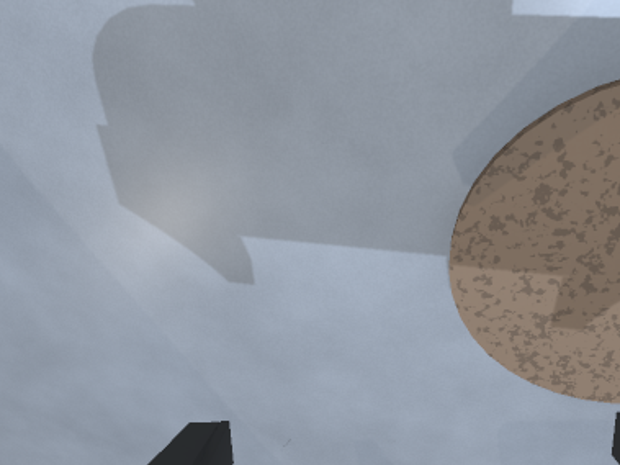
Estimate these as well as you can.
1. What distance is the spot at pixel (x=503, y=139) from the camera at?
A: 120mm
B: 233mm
A: 120mm
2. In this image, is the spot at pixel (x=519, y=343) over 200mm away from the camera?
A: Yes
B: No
B: No
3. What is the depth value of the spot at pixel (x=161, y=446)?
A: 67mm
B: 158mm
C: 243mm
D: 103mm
C: 243mm
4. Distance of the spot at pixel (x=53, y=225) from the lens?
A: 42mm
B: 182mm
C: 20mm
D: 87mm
B: 182mm
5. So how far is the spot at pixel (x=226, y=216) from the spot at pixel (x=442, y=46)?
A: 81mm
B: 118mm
A: 81mm
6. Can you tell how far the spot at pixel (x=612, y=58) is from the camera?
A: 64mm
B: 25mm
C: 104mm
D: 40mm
C: 104mm
